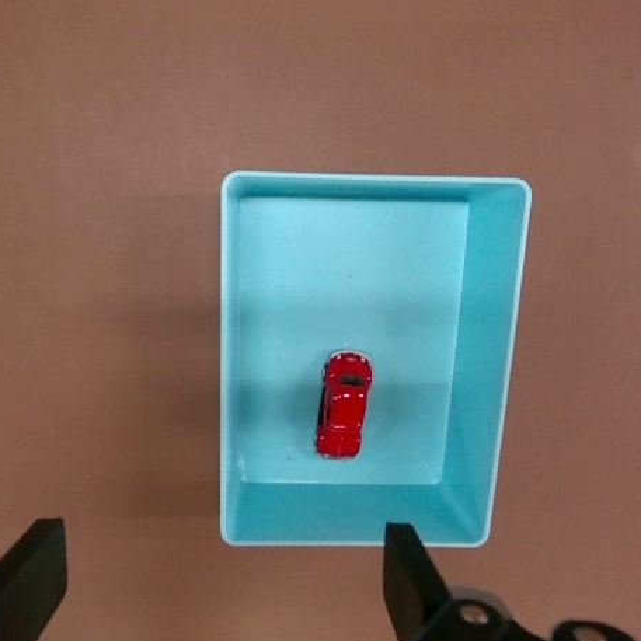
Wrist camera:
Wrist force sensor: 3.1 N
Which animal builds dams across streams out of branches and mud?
The beaver
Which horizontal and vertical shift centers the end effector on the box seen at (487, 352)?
Right 20.9 centimeters and up 1.1 centimeters.
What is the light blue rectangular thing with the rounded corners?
It is an open bin, like a shallow plastic tray.
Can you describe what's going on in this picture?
A small red toy car sits inside an open light blue bin on a plain brown surface, seen from above. Two dark gripper fingers reach in from the bottom of the view, and nothing is being held between them.
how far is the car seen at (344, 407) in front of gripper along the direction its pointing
33.2 centimeters.
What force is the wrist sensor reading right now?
3.1 N
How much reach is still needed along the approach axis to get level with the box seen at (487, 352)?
31.4 centimeters.
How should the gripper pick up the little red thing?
Close the fingers gently on its two long sides and lift it straight up, clear of the walls around it.
